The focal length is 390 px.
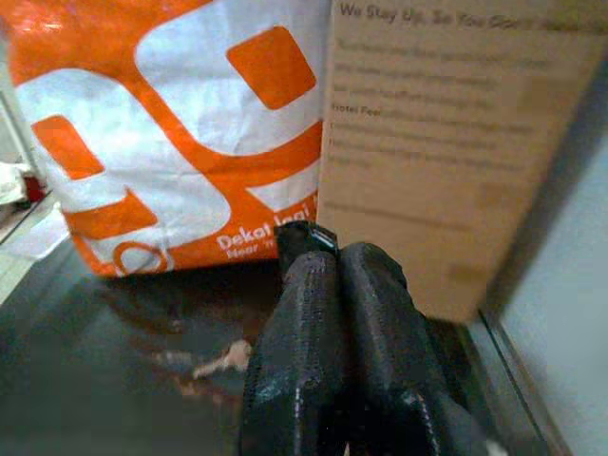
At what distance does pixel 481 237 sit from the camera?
1.047 feet

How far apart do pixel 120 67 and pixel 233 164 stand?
0.368 feet

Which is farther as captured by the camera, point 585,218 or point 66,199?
point 66,199

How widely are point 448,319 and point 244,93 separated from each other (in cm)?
29.2

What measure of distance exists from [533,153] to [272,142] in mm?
197

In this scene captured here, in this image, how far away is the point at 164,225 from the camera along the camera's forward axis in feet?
1.197

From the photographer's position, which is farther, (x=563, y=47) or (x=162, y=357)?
(x=162, y=357)

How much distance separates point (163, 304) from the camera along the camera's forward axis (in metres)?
0.393

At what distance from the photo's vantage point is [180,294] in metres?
0.403

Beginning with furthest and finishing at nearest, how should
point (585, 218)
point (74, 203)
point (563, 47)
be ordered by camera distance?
1. point (74, 203)
2. point (585, 218)
3. point (563, 47)

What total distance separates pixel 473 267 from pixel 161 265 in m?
0.302

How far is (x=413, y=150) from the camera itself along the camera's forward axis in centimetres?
28.6

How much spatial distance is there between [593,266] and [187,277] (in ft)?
1.223

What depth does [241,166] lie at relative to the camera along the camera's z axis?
337 millimetres

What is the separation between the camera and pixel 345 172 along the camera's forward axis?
310 mm

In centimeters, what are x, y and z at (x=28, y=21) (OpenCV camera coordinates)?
(-20.9, -15.3, 29.1)

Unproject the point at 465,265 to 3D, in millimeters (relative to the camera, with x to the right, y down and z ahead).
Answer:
(143, 37, 340)

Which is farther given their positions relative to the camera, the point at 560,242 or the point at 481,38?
the point at 560,242

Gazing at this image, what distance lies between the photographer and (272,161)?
338 millimetres

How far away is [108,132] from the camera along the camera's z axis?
1.055ft

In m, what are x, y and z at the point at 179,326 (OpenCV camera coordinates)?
(-0.122, 0.100, 0.373)

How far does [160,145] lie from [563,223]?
344 mm

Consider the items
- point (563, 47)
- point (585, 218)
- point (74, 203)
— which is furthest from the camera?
point (74, 203)
